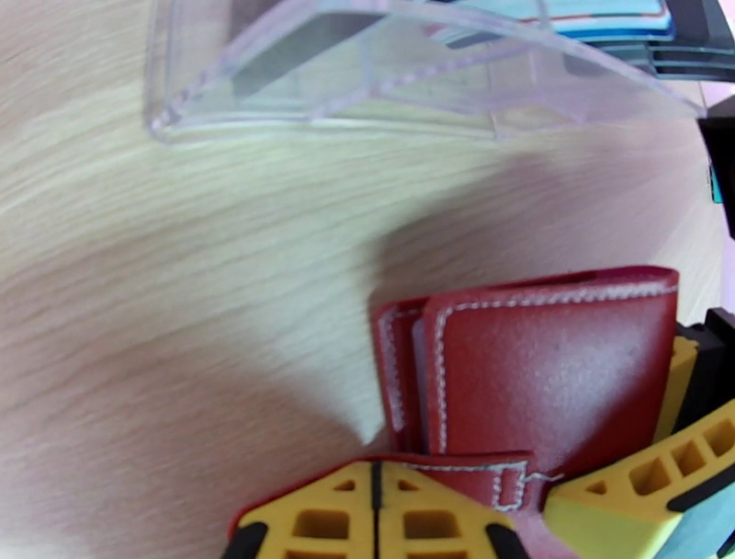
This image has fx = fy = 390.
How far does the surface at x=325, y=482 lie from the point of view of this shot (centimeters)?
7.8
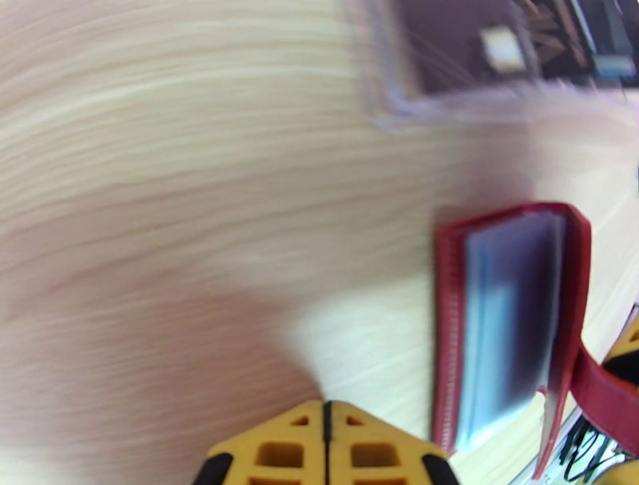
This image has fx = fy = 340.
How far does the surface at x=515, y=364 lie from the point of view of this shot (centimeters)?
11.9
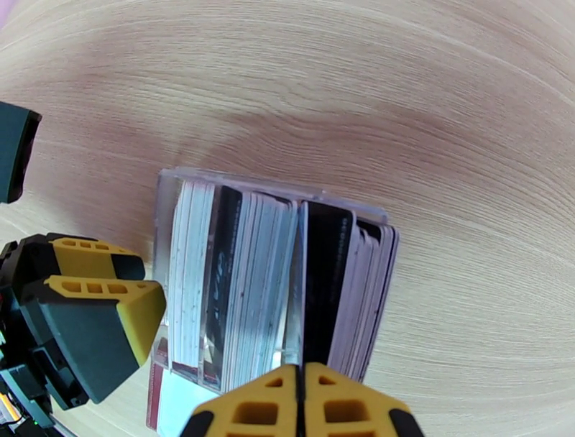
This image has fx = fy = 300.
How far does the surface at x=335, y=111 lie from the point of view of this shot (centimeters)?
16.0
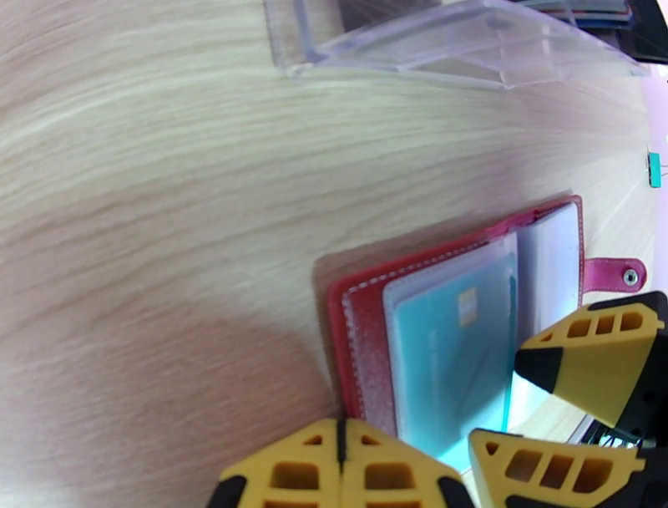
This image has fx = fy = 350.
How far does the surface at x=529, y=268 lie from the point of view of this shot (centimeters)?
12.2
